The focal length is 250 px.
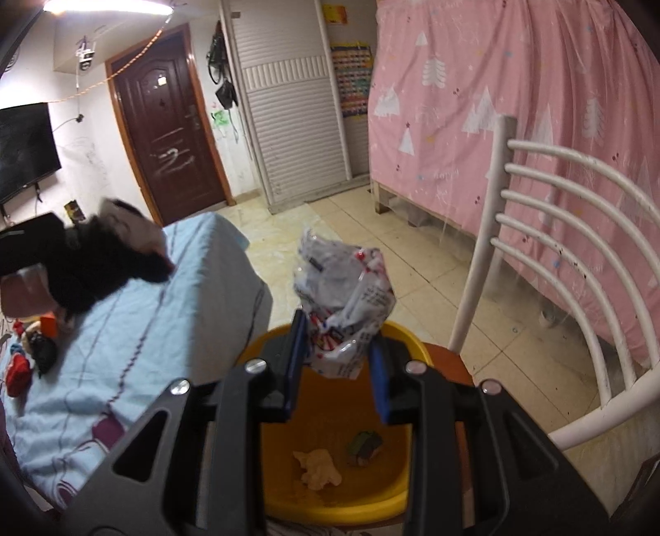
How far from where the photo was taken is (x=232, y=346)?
237 mm

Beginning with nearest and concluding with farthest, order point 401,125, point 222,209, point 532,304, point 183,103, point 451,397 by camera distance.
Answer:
1. point 451,397
2. point 532,304
3. point 401,125
4. point 183,103
5. point 222,209

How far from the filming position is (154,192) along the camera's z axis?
2.021m

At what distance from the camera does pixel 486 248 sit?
322mm

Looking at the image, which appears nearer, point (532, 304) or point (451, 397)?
point (451, 397)

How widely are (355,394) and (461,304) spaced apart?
235mm

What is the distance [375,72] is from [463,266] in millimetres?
1256

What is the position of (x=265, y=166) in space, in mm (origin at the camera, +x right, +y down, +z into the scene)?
(-527, -720, 1814)

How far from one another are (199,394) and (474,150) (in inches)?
45.62

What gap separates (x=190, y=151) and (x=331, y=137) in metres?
1.378

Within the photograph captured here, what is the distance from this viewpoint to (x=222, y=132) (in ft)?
6.606

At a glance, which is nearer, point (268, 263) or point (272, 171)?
point (268, 263)

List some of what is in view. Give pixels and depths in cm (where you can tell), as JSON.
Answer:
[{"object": "yellow bin", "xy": [408, 342]}, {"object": "crumpled tan paper scrap", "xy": [318, 468], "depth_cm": 30.1}, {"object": "crumpled plastic wrapper", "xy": [345, 289], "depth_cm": 10.8}, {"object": "small dark green wrapper", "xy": [365, 445], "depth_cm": 31.9}, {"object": "white chair", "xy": [578, 231]}]

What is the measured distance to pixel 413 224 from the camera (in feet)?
5.150

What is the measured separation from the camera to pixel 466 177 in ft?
3.153

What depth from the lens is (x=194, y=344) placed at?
157 mm

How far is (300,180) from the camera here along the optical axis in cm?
199.3

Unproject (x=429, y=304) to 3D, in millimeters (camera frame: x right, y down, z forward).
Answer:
(428, 199, 1073)
